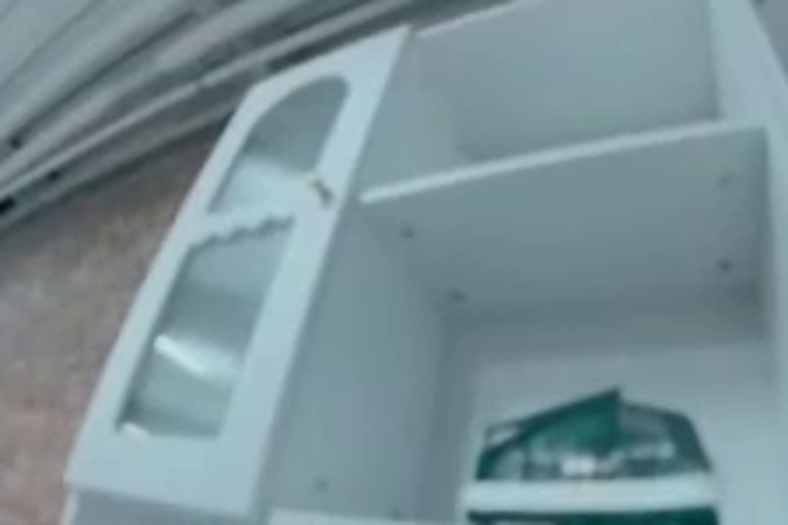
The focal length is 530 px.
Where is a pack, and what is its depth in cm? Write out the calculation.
Location: (593, 460)
Opposite edges: (474, 458), (709, 458)
Size in the image = 709 − 474 = 235 px
Real size ≈ 15.1 cm
Distance = focal length × real size ÷ size in the image = 530 × 15.1 ÷ 235 = 34.1 cm
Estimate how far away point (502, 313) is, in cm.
66.6
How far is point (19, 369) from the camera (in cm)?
138.2
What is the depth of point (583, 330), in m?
0.62
